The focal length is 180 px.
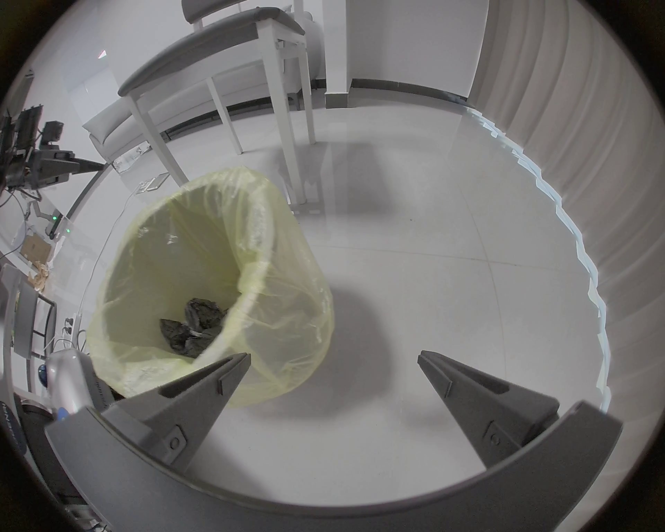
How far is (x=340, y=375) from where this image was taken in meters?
0.29

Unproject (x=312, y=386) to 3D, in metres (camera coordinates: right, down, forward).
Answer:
(-0.035, 0.210, 0.278)

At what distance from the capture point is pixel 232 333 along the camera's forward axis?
0.10m

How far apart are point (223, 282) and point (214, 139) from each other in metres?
1.10

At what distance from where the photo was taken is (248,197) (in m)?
0.15

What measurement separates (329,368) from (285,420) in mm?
125

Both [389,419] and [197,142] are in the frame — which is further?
[197,142]

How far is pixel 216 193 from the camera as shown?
177 mm

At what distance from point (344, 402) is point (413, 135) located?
40.06 inches

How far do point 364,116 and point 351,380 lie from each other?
1.15m

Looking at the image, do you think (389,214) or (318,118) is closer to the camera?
(389,214)

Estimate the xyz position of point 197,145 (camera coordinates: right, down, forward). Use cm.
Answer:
(-83.7, -74.9, 81.3)

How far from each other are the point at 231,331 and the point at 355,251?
33.1 cm

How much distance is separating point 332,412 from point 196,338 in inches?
9.61

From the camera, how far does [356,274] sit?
1.229ft

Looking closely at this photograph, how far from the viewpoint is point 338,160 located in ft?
1.89

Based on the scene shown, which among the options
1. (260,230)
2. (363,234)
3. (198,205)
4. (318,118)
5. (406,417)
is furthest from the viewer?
(318,118)

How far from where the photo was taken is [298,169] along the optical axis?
0.39 meters

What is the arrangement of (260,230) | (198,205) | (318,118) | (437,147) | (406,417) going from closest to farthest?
(260,230), (198,205), (406,417), (437,147), (318,118)

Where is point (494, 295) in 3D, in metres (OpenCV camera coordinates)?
(0.380, 0.067, 0.329)

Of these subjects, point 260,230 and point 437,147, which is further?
point 437,147

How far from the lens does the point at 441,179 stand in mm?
520

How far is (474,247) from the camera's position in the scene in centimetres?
39.2
